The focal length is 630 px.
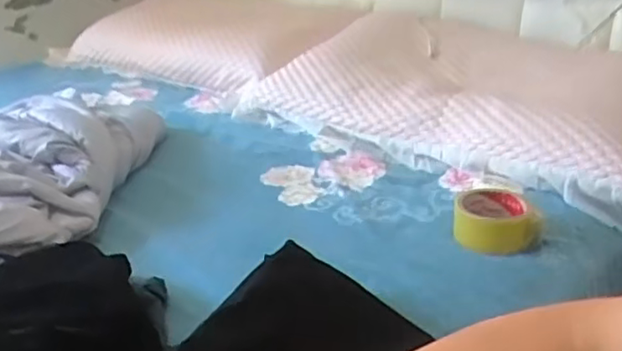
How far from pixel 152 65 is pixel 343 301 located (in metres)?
1.223

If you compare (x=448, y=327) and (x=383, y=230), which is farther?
(x=383, y=230)

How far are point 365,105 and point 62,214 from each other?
52.4 cm

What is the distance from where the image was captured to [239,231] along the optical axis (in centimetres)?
78.3

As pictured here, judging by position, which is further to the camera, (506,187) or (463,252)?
(506,187)

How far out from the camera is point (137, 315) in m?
0.572

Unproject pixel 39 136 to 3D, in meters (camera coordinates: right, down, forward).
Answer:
(-0.377, -0.054, 0.871)

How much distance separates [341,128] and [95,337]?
2.076ft

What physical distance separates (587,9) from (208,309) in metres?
0.845

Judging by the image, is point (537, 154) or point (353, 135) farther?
point (353, 135)

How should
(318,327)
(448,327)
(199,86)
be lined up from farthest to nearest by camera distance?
(199,86) > (448,327) > (318,327)

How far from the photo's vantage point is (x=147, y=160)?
3.339 ft

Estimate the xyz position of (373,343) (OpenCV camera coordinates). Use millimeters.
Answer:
(52, 140, 526)

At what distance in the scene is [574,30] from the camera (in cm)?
116.9

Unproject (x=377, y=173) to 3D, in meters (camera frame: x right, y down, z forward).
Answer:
(0.102, -0.003, 0.961)

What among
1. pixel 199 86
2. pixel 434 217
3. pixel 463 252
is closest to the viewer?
pixel 463 252

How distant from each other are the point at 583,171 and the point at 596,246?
104mm

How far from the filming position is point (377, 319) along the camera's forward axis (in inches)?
22.00

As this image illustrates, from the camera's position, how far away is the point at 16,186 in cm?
77.5

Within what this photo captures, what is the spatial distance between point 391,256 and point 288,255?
0.562ft

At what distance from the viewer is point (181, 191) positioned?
0.926m

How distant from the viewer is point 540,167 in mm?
833

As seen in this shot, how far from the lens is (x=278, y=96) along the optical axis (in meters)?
1.164
